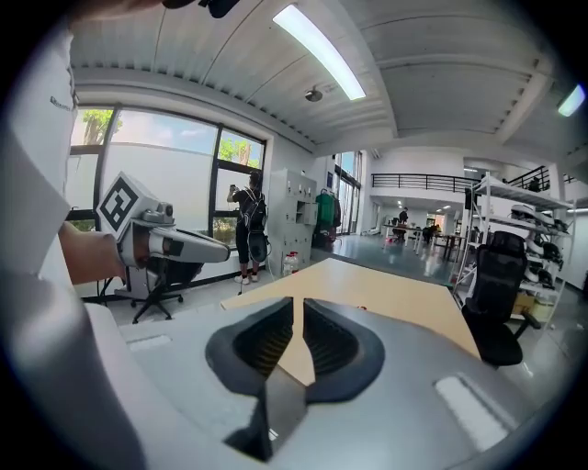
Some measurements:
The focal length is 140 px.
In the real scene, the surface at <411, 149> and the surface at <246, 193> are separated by 661 centimetres, point to point.
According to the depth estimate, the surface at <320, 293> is 69 centimetres from the camera.
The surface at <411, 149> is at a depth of 429 centimetres.
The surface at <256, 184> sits 183 centimetres from the camera.
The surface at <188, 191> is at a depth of 167 centimetres.
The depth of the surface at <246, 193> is 170 centimetres.
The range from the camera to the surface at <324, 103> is 155 centimetres.
